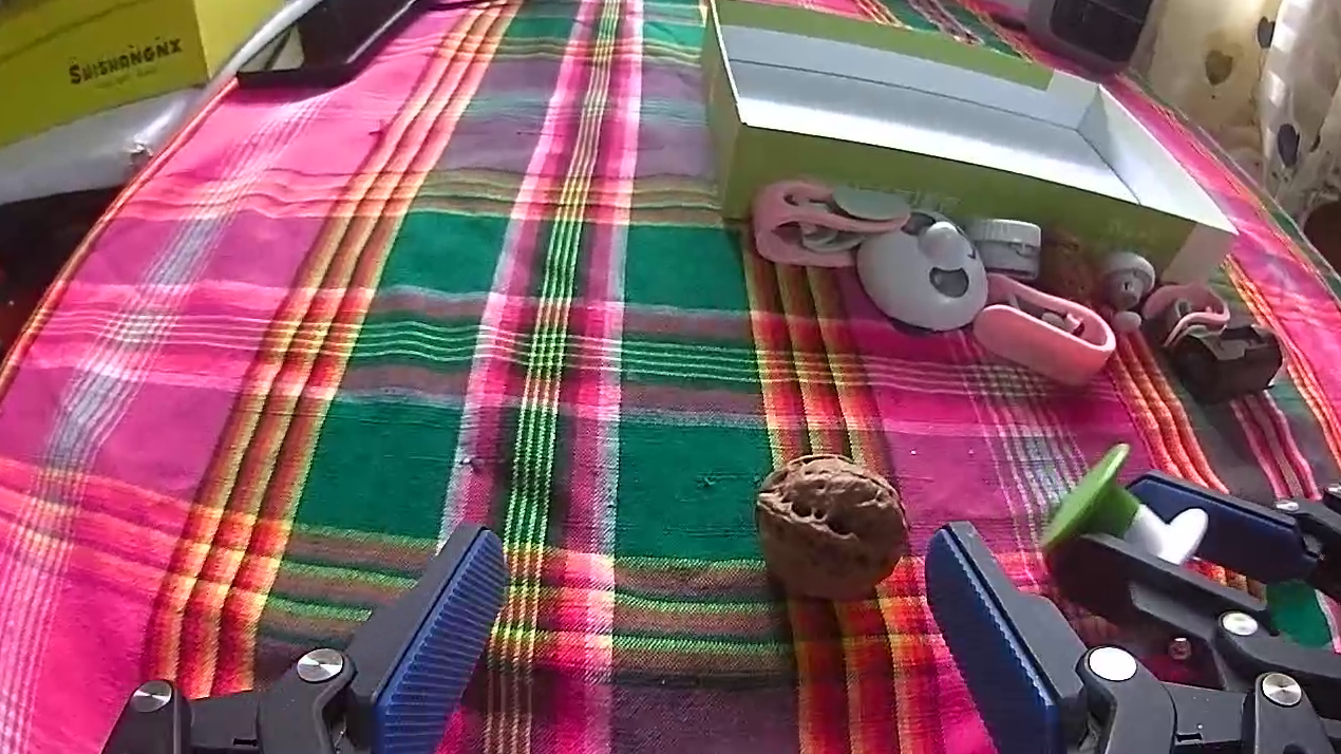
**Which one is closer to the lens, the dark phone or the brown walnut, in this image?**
the brown walnut

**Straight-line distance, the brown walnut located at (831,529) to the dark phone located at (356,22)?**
around 13.7 inches

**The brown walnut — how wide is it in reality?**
around 1.2 inches

